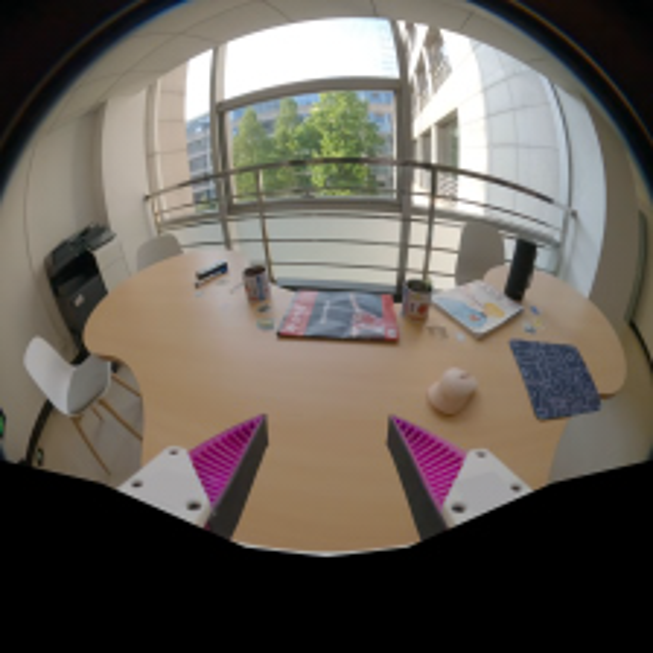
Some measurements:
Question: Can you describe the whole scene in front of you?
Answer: I'm facing a curved light wooden table in a room with a large window, a metal railing and green trees outside. On the table are a red and dark flat item, a light-coloured booklet, two cups or cans, a tall black cylinder, a beige rounded object and a dark blue patterned cloth or mat. White chairs stand around the table, and a dark machine that looks like a printer is on the left.

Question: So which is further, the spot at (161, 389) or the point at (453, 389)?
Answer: The spot at (161, 389) is the more distant one.

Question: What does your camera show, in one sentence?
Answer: It shows a fisheye view of a wooden table with assorted items on it, in front of a large window, with my two magenta-lined gripper fingers in the foreground.

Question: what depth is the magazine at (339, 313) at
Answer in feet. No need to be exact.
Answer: Its depth is about 2 feet.

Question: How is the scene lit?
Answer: Bright daylight from the window

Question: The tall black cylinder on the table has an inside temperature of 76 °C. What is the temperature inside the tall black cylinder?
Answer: 76 °C

